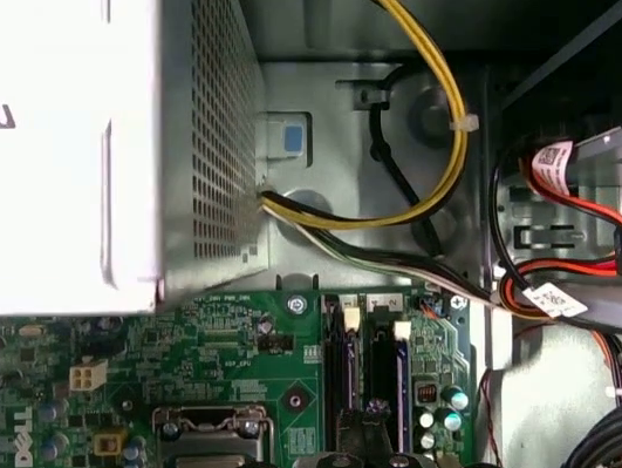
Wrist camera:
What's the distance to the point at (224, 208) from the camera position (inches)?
approximately 4.7 inches

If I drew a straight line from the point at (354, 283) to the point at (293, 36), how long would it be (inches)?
approximately 4.4 inches

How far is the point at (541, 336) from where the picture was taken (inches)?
approximately 8.8 inches

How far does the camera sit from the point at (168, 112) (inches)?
approximately 2.9 inches

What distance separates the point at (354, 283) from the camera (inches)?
approximately 8.6 inches

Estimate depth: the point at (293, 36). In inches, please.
approximately 7.8 inches

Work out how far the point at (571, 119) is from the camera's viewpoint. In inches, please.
approximately 5.9 inches

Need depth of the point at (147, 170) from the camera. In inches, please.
approximately 2.7 inches

